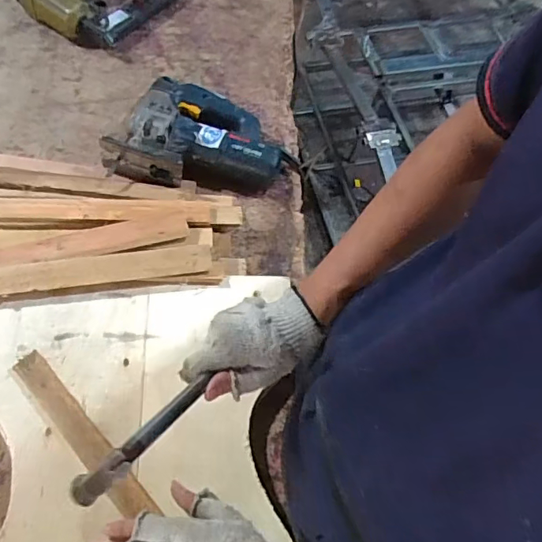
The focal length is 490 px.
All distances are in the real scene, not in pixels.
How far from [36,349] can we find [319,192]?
3.781 feet

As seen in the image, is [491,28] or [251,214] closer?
[251,214]

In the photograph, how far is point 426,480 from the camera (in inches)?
13.76

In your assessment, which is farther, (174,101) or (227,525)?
(174,101)

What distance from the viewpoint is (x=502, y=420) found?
292 mm

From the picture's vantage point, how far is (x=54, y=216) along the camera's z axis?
0.632 metres

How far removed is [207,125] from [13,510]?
1.748 feet

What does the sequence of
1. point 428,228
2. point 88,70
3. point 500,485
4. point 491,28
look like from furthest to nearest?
1. point 491,28
2. point 88,70
3. point 428,228
4. point 500,485

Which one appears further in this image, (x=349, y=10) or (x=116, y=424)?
(x=349, y=10)

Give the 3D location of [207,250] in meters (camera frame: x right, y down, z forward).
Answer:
(-0.083, -0.028, 0.633)

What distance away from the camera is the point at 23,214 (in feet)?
2.054

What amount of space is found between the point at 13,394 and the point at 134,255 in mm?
217

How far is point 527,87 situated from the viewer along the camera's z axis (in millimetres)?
348

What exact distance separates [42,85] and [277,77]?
40.5 centimetres

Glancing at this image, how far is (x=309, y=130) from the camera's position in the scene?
1.656 meters

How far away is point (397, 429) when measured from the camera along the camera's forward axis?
36.0 centimetres

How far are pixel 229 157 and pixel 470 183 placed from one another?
13.25 inches

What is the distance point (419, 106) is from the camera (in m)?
1.667

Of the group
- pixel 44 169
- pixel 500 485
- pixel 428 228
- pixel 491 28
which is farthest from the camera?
pixel 491 28

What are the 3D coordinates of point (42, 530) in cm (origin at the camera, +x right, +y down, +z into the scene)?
(-24.0, 26.9, 51.4)

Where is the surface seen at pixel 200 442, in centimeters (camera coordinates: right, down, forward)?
(-8.1, 18.9, 56.6)

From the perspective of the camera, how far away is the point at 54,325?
59.8 cm

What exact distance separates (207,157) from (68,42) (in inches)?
15.33
